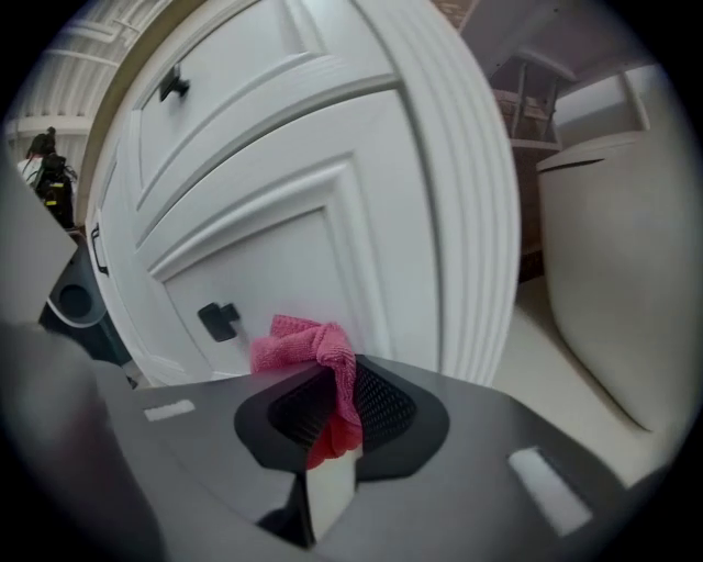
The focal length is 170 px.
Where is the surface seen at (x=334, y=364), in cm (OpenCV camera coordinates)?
(-1.1, 5.2, 9.2)

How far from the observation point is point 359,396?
9.3 cm

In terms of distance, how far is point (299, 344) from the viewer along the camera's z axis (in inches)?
3.95

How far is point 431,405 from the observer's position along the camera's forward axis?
0.052m

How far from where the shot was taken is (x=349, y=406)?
9.5 cm

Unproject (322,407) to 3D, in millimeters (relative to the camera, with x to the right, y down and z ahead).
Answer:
(-18, 80, 85)

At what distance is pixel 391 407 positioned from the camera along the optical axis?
0.216 ft

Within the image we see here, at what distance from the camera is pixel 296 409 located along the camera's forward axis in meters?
0.064

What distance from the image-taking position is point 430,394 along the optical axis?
0.190 ft

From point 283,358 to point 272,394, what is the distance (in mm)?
46

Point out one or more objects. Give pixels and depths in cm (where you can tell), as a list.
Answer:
- cloth (300, 346): 10.0 cm
- knob (219, 321)
- toilet (621, 240)

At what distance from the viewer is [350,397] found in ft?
0.317
